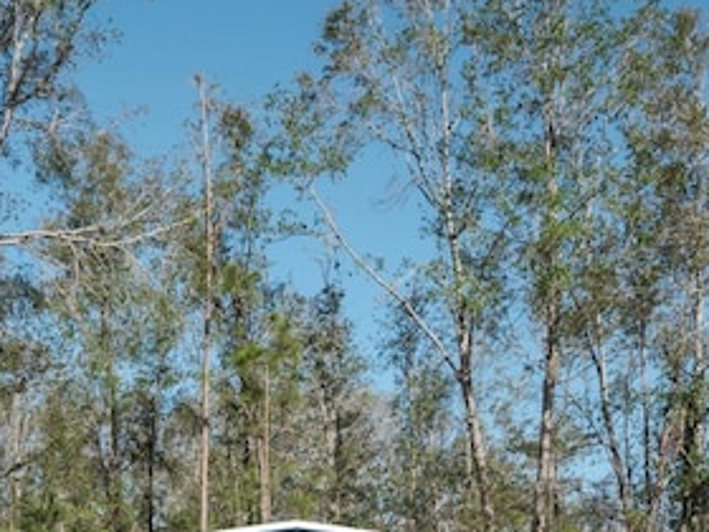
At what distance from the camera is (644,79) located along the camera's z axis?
25.8 meters

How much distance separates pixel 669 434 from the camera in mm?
30029

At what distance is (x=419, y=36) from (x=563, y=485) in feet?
36.0

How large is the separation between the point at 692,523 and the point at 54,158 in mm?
12874

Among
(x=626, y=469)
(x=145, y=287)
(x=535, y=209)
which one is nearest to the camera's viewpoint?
(x=145, y=287)

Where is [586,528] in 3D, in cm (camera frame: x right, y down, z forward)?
(440, 498, 3265)

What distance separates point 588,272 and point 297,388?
6324mm

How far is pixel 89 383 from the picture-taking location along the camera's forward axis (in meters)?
27.7

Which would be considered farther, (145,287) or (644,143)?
(644,143)

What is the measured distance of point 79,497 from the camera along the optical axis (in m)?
31.0

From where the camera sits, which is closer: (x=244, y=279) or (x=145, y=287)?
(x=145, y=287)

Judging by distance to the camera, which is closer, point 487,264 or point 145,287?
point 145,287

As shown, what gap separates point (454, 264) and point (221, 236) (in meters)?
4.88

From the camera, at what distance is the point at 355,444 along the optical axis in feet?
112

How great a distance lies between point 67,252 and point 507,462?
1395 centimetres

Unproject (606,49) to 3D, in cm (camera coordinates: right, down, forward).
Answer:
(374, -321, 2596)

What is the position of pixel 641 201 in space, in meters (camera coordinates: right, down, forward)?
(4.34, -0.97, 26.27)

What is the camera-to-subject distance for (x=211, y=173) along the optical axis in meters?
28.3

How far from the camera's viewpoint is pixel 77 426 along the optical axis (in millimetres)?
31205

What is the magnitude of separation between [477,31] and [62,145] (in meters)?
6.86

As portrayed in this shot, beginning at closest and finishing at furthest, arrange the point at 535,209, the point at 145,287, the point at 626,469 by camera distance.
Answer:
the point at 145,287 → the point at 535,209 → the point at 626,469

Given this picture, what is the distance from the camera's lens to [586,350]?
30761mm

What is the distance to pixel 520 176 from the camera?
26.0m
